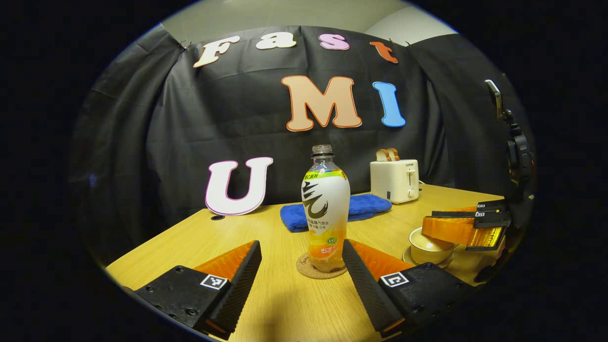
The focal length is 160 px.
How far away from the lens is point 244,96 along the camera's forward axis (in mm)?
625

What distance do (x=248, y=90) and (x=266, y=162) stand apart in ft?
1.32

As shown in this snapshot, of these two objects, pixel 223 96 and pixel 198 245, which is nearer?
pixel 198 245

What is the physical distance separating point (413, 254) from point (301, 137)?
629 millimetres

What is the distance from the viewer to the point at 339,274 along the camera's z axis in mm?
181

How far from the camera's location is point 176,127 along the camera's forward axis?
1.836 feet

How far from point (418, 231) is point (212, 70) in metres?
1.06

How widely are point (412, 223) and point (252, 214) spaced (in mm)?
500

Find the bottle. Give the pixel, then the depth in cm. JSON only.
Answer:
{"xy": [325, 210], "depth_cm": 17.2}

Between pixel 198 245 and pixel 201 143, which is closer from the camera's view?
pixel 198 245

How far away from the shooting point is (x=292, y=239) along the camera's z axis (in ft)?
1.06

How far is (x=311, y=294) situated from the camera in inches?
5.69

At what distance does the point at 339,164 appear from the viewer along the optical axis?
716mm

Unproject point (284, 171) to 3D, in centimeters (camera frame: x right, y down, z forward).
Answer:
(-8.5, 0.1, 67.9)

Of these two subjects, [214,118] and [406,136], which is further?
[406,136]

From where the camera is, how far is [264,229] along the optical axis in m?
0.39

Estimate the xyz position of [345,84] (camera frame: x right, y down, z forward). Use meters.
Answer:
(0.222, -0.520, 0.700)

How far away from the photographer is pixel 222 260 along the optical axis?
0.09m

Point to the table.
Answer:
[281, 300]
